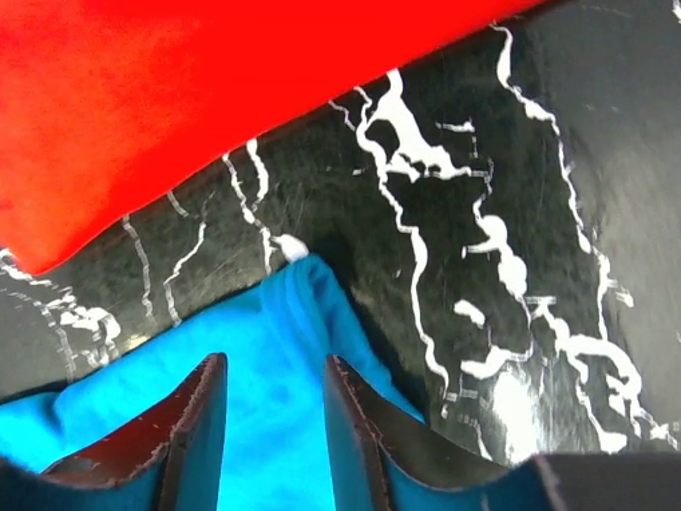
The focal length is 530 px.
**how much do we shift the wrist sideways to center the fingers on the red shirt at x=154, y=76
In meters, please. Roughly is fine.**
left 0.04 meters

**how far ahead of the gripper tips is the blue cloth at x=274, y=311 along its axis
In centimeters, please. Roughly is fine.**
4 centimeters

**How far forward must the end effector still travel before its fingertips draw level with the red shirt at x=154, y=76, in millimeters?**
77 millimeters

